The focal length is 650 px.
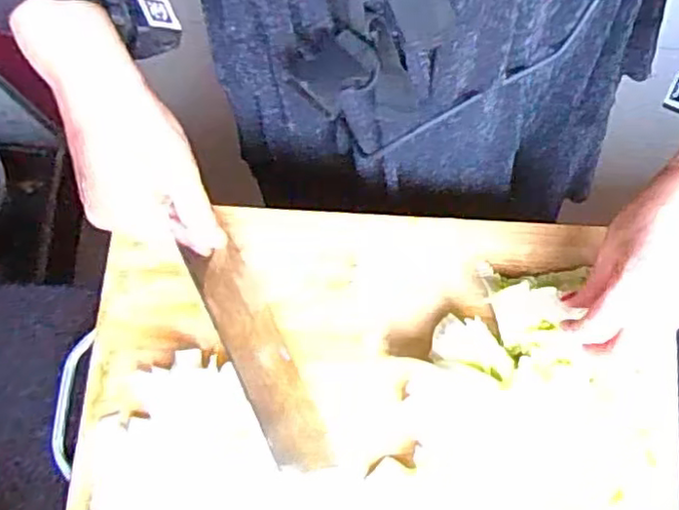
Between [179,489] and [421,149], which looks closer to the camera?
[179,489]

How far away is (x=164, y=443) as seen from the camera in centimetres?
46.0

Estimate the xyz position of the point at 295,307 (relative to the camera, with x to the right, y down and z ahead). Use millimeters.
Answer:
(-31, 40, 487)

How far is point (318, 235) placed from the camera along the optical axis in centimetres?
52.2

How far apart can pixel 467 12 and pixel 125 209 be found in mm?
225

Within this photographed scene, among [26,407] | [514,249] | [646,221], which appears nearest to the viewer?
[646,221]

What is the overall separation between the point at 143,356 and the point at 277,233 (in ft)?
0.43

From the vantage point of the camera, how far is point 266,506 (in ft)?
1.44

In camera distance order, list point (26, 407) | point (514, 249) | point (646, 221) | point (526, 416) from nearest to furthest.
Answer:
1. point (646, 221)
2. point (526, 416)
3. point (514, 249)
4. point (26, 407)

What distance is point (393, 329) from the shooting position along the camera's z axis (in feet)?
1.54

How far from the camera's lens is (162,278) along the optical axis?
1.557 feet

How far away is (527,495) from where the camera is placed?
42.3 centimetres

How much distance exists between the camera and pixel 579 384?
16.61 inches

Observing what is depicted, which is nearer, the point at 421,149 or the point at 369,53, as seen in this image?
the point at 369,53

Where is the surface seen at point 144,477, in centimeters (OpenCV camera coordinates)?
(-13.3, 15.4, 45.6)

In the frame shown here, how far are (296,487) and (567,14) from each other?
1.151 feet

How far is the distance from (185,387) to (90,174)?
0.16m

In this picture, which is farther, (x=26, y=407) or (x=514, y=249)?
(x=26, y=407)

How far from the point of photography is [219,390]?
0.46 m

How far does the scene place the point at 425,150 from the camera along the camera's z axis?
0.51 meters

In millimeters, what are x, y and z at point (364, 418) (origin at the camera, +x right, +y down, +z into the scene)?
(18, 115, 447)

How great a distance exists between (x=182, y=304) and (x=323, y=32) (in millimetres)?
212

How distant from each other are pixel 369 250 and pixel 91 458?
0.804 ft
